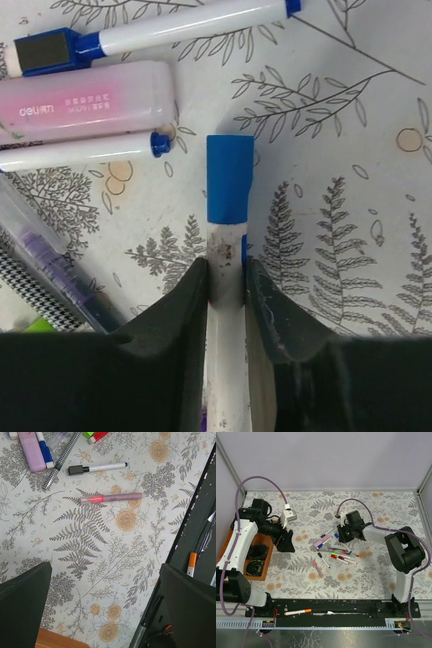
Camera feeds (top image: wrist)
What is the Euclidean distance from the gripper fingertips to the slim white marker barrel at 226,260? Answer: Distance is 1.1 cm.
